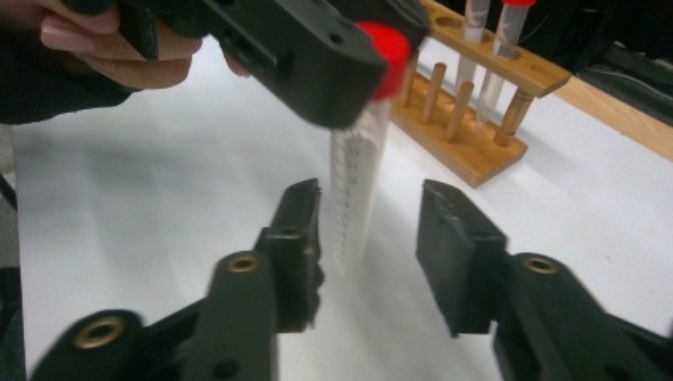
Operator: Is the distance from the camera to the point at column 94, row 150 greater than the distance to the point at column 129, row 259? Reply YES or NO.
Robot: YES
Operator: Is the distance from the camera to the point at column 483, row 227 greater than the distance to the point at column 470, row 191? Reply YES or NO.
Robot: NO
Operator: Is the distance from the camera to the point at column 524, row 273 greater than the distance to the point at column 592, row 281? Reply YES or NO.
Robot: NO
Operator: distance from the point at column 524, row 273 to the point at column 615, row 24?
Robot: 74.3 inches
